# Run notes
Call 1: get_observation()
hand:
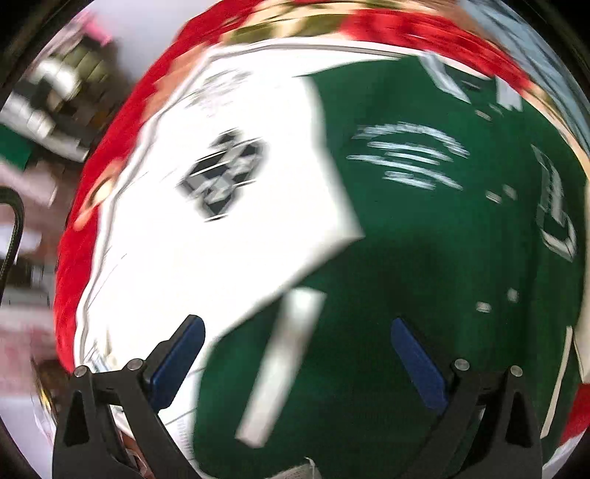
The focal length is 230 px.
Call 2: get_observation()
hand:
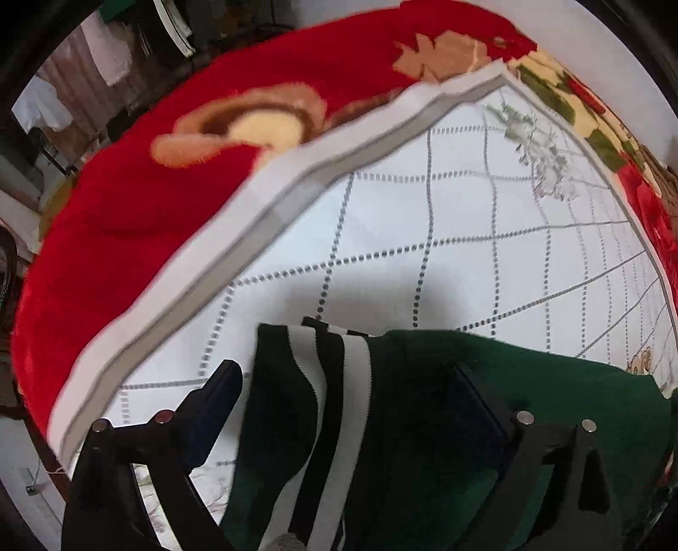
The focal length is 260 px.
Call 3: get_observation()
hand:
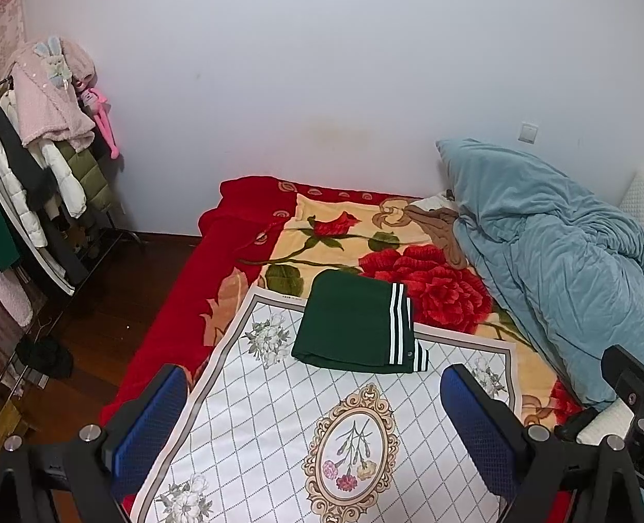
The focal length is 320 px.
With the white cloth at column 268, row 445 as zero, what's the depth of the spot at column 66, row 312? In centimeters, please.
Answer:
73.7 centimetres
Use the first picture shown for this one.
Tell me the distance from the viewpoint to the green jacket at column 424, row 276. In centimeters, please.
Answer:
19.5 centimetres
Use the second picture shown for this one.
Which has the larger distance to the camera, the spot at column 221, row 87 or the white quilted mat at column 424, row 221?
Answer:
the spot at column 221, row 87
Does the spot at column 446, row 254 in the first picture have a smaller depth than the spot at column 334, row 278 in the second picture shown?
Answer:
no
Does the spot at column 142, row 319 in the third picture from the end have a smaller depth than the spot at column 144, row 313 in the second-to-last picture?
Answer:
no
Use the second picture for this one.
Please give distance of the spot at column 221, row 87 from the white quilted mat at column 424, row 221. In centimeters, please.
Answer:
25.0 centimetres
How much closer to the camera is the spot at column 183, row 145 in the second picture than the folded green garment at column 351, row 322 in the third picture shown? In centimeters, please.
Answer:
69.3 centimetres
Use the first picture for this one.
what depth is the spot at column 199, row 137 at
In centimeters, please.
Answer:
31.1 centimetres
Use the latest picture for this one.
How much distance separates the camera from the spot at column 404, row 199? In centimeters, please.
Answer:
136.7 centimetres
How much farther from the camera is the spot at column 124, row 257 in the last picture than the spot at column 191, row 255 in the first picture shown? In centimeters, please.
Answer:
144.7 centimetres
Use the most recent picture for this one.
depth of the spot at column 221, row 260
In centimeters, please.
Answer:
106.4 centimetres
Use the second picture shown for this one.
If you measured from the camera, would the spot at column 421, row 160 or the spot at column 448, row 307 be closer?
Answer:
the spot at column 448, row 307
